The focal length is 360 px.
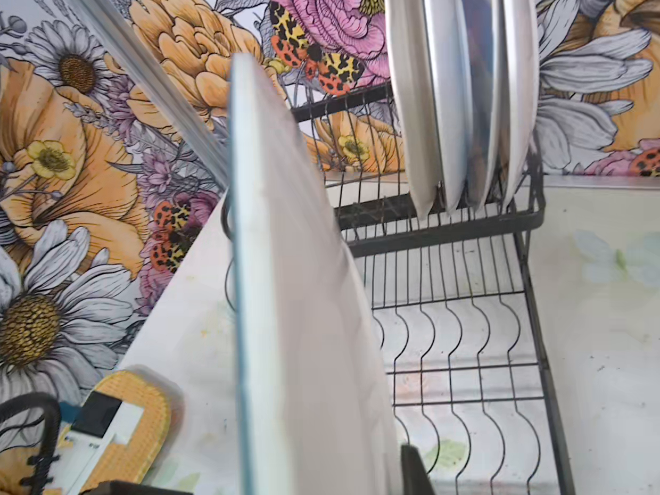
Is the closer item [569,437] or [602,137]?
[569,437]

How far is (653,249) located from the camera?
1.343 feet

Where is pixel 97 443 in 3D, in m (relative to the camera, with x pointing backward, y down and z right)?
(-0.318, 0.152, -0.188)

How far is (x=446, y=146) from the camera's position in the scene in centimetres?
21.7

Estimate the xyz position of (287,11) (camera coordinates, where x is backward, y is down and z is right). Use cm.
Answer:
(-54.2, -31.6, -5.5)

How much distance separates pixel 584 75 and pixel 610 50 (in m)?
0.036

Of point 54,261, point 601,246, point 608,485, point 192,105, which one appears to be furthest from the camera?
point 192,105

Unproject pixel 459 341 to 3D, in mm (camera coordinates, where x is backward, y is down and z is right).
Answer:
(-442, 115, 170)

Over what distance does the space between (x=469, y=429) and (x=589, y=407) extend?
134mm

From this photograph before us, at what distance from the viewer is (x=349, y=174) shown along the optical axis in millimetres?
748

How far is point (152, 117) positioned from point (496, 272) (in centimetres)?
71.0

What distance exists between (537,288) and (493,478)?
22.8 cm

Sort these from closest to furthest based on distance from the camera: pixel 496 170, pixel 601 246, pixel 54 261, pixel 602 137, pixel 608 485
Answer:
1. pixel 496 170
2. pixel 608 485
3. pixel 601 246
4. pixel 602 137
5. pixel 54 261

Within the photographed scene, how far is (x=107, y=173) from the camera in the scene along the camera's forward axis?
0.718 metres

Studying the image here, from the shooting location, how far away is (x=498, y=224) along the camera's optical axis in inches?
10.00

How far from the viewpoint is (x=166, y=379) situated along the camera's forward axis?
63.3cm

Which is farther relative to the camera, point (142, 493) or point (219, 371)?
point (219, 371)

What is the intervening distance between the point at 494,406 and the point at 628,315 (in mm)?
194

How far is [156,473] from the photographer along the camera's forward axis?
1.784ft

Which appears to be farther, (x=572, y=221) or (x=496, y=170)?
(x=572, y=221)

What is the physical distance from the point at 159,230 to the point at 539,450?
0.769m

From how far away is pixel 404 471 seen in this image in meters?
0.079

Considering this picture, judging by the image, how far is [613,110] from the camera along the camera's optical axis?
0.436 metres
